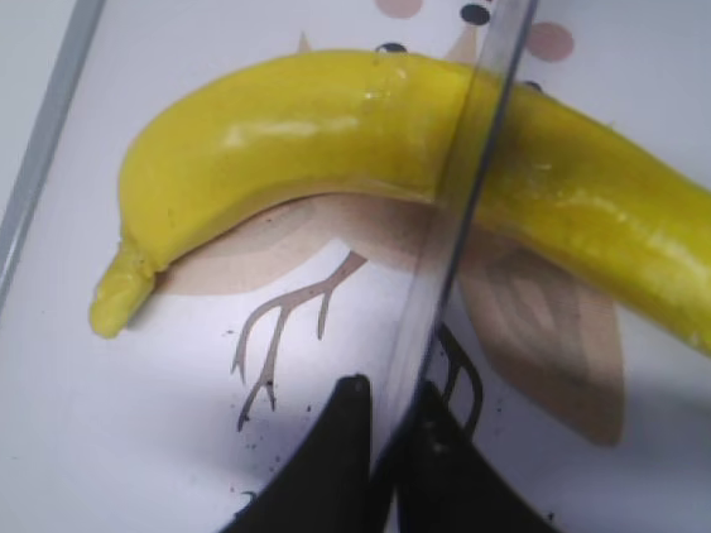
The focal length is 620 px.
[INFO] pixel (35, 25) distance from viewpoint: 6 inches
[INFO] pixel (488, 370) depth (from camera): 6 inches
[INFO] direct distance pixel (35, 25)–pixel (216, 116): 3 inches
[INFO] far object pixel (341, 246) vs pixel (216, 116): Pixel (341, 246)
